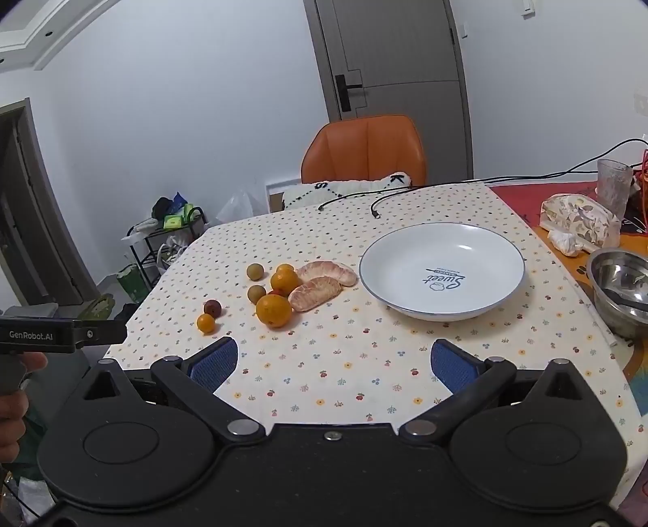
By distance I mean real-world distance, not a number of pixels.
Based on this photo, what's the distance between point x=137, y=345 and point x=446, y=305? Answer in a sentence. That's roughly 43.9 centimetres.
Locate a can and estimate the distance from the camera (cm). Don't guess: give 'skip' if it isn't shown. skip
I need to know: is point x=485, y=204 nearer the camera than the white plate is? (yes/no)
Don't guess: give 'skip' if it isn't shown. no
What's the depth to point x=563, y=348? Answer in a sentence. I'd say 23.7 centimetres.
